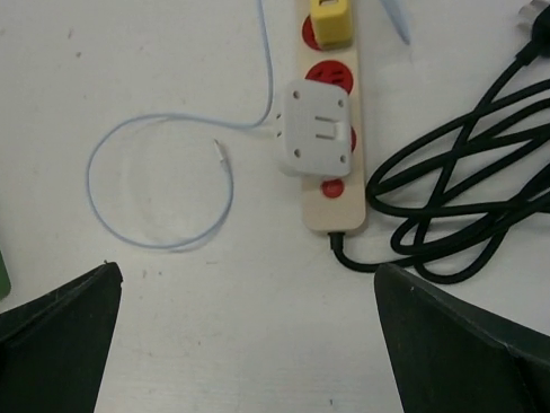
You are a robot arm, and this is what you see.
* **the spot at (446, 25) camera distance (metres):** 0.354
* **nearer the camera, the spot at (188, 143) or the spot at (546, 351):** spot at (546, 351)
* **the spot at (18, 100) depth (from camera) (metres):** 0.443
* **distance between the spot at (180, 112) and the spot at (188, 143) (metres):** 0.031
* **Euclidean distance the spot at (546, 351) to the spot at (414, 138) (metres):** 0.285
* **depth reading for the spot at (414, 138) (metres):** 0.345
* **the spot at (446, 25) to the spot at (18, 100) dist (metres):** 0.408
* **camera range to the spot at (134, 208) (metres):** 0.392
